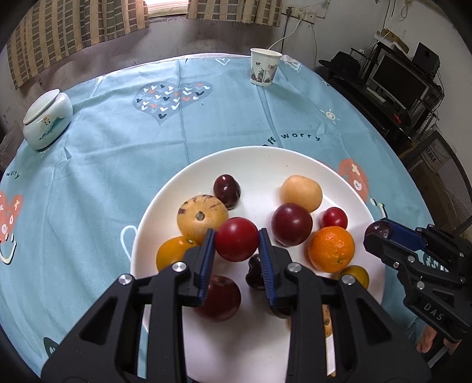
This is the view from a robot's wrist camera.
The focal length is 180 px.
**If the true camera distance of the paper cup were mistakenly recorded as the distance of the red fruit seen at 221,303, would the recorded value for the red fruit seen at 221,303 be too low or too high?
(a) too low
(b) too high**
b

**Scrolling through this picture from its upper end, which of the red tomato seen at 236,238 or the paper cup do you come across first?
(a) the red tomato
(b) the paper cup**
b

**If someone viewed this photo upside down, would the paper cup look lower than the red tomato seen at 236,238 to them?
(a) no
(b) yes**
b

